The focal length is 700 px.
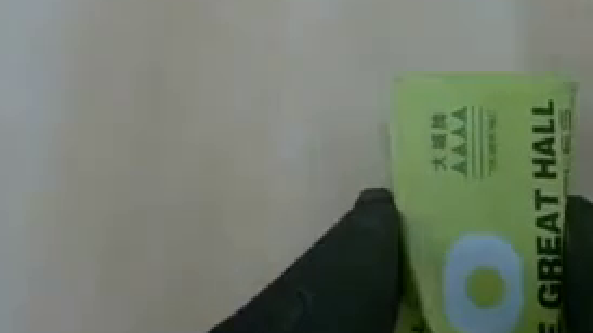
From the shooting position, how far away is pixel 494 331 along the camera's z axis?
0.090 metres

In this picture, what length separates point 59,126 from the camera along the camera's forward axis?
133mm

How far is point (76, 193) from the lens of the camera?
130mm

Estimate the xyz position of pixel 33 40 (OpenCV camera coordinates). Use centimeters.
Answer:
(-4.8, -2.4, 13.8)

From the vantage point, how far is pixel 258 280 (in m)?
0.121

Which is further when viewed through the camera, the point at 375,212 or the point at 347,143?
the point at 347,143

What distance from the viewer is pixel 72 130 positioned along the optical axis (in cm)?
13.3

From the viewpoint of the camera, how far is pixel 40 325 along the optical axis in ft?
0.414

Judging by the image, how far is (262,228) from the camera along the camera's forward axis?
0.123 m

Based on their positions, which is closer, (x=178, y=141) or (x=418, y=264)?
(x=418, y=264)

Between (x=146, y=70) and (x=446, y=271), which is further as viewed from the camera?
(x=146, y=70)

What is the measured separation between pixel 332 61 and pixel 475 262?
0.050 m

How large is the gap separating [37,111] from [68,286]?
0.032 metres

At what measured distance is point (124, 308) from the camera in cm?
12.4

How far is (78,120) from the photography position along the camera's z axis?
133 mm

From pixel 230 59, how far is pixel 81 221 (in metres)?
0.038

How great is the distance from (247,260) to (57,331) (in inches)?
1.30

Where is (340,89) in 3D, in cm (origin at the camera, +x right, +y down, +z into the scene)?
(0.8, -1.4, 12.5)

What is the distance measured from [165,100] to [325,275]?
6.3 centimetres

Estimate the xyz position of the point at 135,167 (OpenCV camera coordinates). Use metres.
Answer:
(-0.027, 0.000, 0.129)

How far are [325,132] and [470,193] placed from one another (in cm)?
3.8
